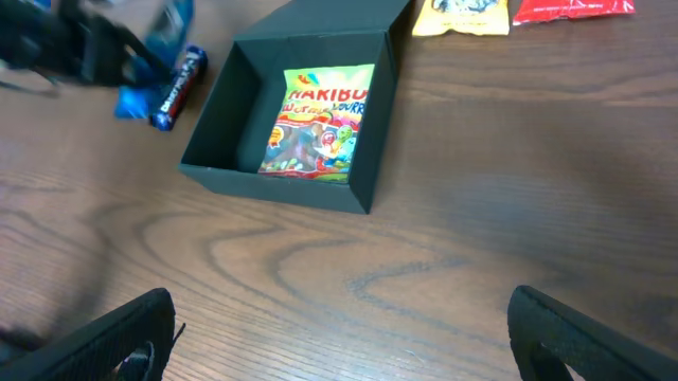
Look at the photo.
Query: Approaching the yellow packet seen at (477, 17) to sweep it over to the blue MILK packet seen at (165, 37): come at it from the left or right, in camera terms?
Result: right
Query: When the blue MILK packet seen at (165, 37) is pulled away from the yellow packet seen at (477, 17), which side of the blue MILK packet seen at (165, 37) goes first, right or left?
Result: left
